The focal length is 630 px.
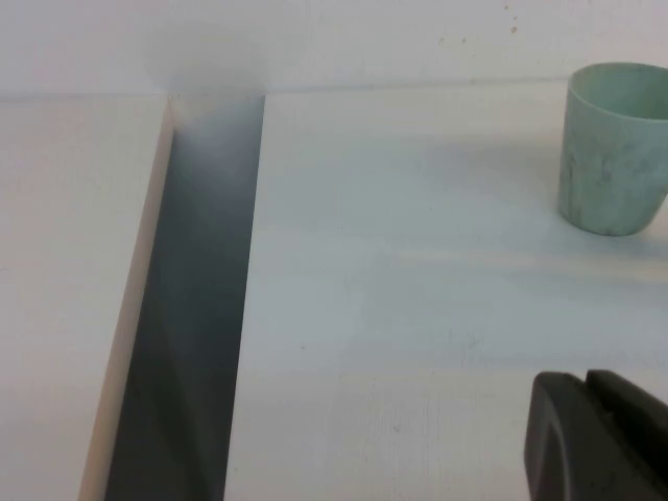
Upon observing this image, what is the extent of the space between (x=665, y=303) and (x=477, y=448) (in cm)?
14.9

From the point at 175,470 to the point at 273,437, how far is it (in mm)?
702

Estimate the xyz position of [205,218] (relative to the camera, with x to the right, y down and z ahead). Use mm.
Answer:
(-133, -43, 670)

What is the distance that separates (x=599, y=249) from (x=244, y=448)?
0.244 metres

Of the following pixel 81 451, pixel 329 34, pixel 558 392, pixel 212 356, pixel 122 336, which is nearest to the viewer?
pixel 558 392

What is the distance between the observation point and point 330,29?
0.549 m

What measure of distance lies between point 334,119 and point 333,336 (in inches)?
10.08

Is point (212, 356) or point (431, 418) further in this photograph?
point (212, 356)

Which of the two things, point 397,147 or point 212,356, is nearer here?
point 397,147

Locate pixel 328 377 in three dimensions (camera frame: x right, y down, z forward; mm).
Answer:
(-1, 59, 315)

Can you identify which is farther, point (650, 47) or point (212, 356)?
point (212, 356)

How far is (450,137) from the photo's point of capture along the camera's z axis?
50.5 centimetres

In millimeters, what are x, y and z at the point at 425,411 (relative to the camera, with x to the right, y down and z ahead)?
(45, 72, 297)

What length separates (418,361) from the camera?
1.053 feet

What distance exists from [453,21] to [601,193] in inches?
9.71

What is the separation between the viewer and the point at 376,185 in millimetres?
454

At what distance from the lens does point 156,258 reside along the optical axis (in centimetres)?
70.5

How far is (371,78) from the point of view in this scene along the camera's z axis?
580 millimetres

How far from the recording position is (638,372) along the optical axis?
0.311 meters

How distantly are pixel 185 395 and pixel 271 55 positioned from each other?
49.5 cm

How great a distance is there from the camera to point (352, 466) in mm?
276

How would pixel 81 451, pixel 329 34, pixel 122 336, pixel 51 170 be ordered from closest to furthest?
1. pixel 81 451
2. pixel 122 336
3. pixel 51 170
4. pixel 329 34

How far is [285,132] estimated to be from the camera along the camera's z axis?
0.523m
